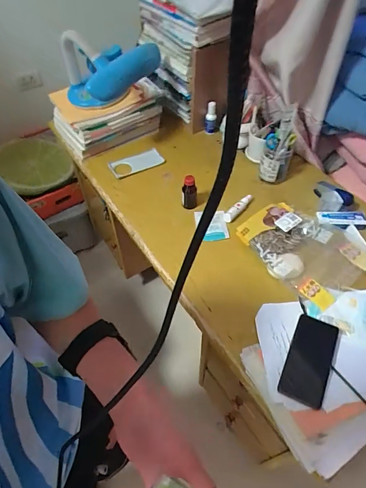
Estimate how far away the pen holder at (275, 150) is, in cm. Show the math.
Edges: (289, 107), (270, 183)
Physical span across the line of sight ~ 22.8 cm
Span in pixels = sqrt((289 - 270)**2 + (183 - 107)**2) = 78 px
Focal length ~ 330 px
Distance from the camera = focal length * physical span / span in pixels = 330 * 22.8 / 78 = 96.5 cm
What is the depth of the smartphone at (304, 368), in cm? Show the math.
Edges: (323, 321), (298, 402)
Physical span across the line of sight ~ 16.3 cm
Span in pixels = sqrt((323 - 298)**2 + (402 - 321)**2) = 85 px
Distance from the camera = focal length * physical span / span in pixels = 330 * 16.3 / 85 = 63.3 cm
